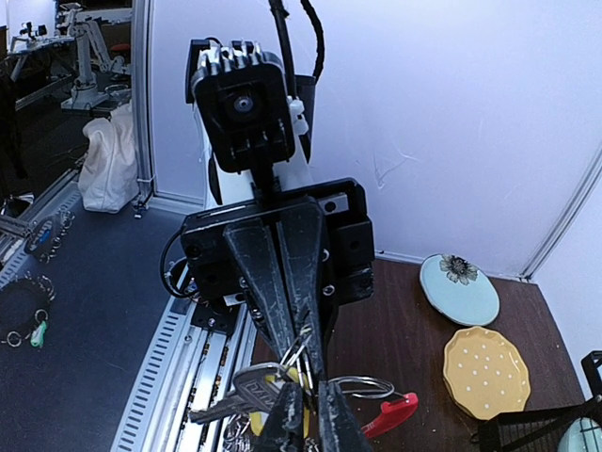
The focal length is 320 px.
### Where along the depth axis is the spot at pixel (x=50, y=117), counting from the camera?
About 2.396 metres

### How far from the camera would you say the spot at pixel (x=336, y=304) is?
About 0.166 metres

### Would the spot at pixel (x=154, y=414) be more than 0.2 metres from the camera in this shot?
Yes

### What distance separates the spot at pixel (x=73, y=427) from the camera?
About 0.284 metres

